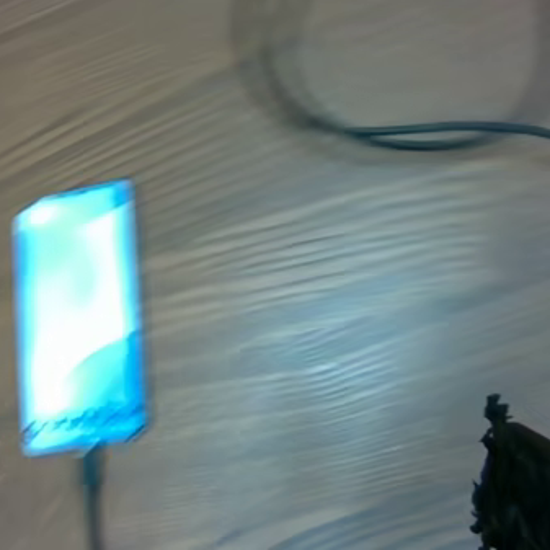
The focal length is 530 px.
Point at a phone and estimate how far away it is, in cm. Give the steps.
Pixel: (79, 299)
Edges: (71, 192), (85, 449)
Span in the image = √((85 − 71)² + (449 − 192)²) = 257 px
Actual span ≈ 16.2 cm
Distance = focal length × actual span / span in the image = 530 × 16.2 / 257 = 33.4 cm
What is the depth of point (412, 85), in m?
0.32
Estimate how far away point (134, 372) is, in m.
0.31
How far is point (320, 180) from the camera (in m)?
0.32
